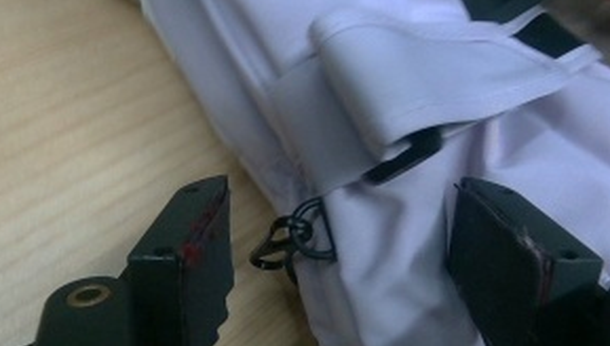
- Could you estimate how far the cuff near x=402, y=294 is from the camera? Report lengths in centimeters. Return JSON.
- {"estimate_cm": 9.0}
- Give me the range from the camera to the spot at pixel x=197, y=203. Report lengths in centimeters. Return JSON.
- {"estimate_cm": 8.8}
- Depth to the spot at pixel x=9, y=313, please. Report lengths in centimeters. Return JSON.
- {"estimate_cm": 11.0}
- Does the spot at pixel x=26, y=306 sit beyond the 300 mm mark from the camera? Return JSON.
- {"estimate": false}
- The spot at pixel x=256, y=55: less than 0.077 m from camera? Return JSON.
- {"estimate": false}
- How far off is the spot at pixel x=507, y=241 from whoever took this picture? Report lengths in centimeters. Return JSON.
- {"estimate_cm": 7.5}
